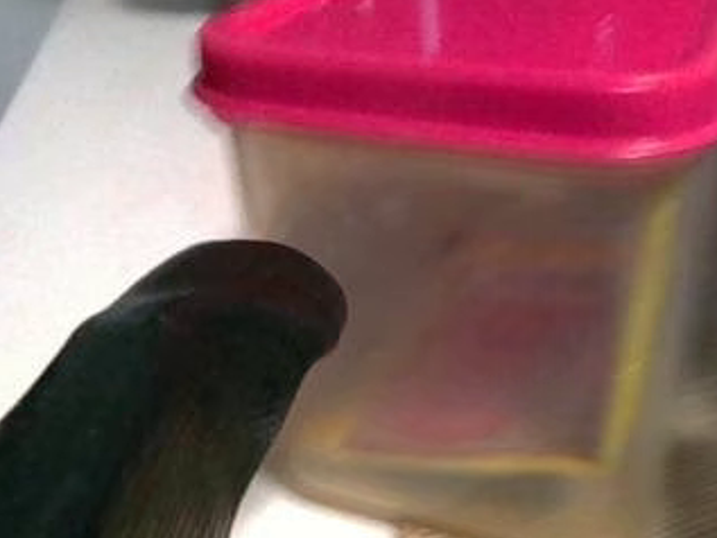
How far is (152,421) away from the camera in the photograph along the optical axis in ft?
0.224

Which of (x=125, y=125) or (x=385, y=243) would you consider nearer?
(x=385, y=243)

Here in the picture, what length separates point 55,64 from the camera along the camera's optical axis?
13.86 inches

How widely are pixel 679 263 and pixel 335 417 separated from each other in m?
0.053

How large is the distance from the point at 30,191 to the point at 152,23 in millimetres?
161

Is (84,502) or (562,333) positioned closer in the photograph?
(84,502)

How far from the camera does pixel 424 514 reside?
0.433 feet

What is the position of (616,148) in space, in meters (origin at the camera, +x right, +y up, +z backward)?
(0.027, 0.012, -0.094)

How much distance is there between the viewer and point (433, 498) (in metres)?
0.131

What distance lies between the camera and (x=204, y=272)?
0.312ft

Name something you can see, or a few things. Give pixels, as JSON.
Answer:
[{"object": "pink-lidded tub", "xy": [485, 62]}]

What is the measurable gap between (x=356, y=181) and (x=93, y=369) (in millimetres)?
48

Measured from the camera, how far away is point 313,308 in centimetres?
10.6

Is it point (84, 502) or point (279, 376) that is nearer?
point (84, 502)

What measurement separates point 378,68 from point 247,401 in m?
0.039

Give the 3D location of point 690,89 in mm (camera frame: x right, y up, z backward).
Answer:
(34, 18, -91)

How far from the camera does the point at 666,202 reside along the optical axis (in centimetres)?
9.8

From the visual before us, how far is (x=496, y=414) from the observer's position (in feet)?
0.397
